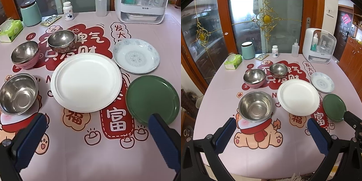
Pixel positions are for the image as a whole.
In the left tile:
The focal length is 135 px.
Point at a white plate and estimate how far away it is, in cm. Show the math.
Position in the image: (86, 82)
Opposite edges: (50, 82), (122, 82)
Apparent span = 122 − 50 = 72 px
True span ≈ 23.1 cm
Depth = focal length × true span ÷ apparent span = 135 × 23.1 ÷ 72 = 43.3 cm
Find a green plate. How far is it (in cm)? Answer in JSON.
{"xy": [152, 98], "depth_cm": 38.7}
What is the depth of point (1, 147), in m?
0.061
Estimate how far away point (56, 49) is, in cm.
48.0
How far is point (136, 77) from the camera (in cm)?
44.9
